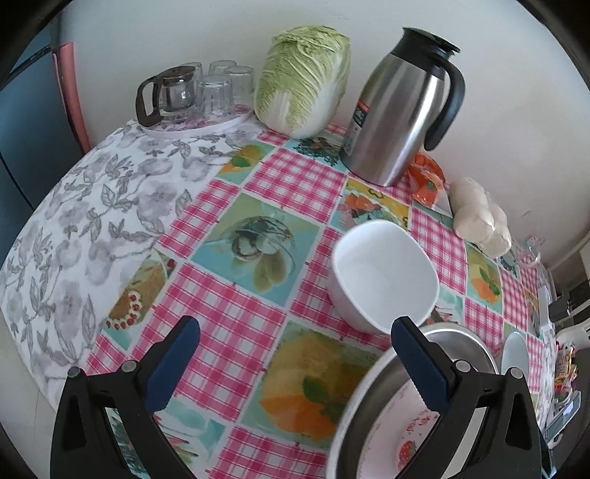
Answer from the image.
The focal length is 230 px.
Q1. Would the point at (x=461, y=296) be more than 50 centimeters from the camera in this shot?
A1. No.

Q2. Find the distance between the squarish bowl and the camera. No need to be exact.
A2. 26 centimeters.

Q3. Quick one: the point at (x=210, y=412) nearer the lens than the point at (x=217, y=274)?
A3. Yes.

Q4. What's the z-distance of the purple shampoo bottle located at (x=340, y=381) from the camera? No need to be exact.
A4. Purple shampoo bottle not visible.

